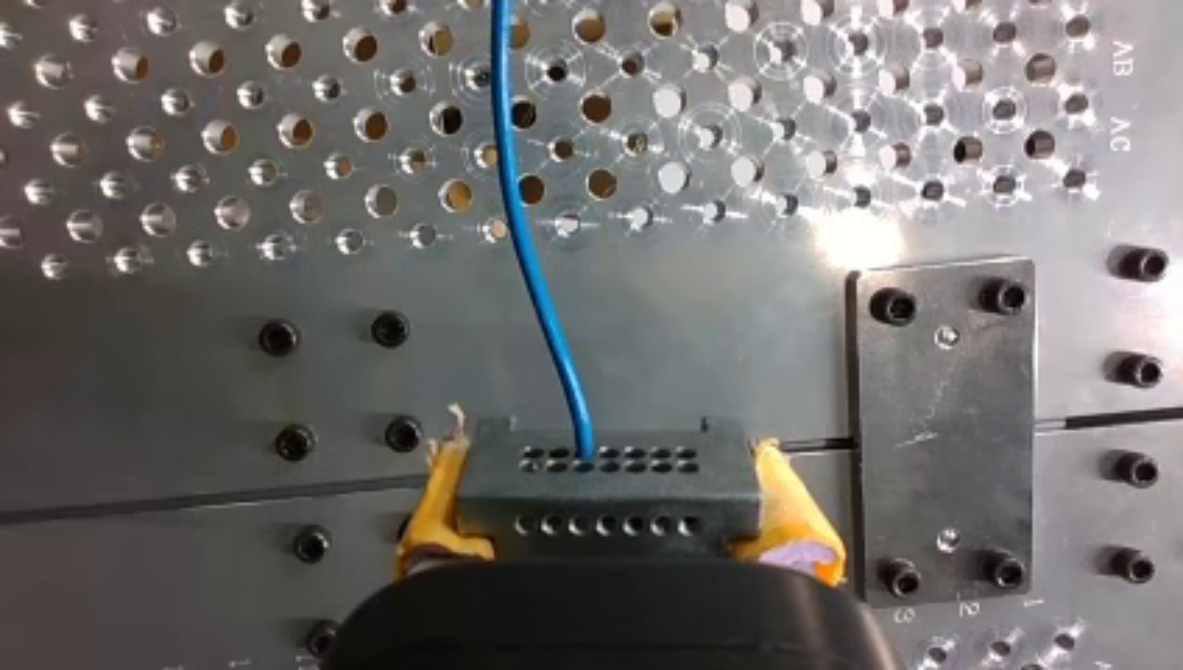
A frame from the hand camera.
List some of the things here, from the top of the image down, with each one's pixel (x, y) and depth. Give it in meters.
black socket head screw: [1139, 263], 0.235 m
black socket head screw: [1008, 297], 0.233 m
black socket head screw: [891, 305], 0.232 m
black socket head screw: [389, 330], 0.234 m
black socket head screw: [280, 339], 0.233 m
black socket head screw: [1134, 369], 0.240 m
black metal plate: [944, 400], 0.239 m
black socket head screw: [403, 434], 0.240 m
black socket head screw: [294, 442], 0.238 m
black socket head screw: [1139, 470], 0.248 m
black socket head screw: [313, 542], 0.245 m
black socket head screw: [1134, 565], 0.251 m
black socket head screw: [1003, 570], 0.248 m
black socket head screw: [899, 576], 0.246 m
black socket head screw: [322, 637], 0.251 m

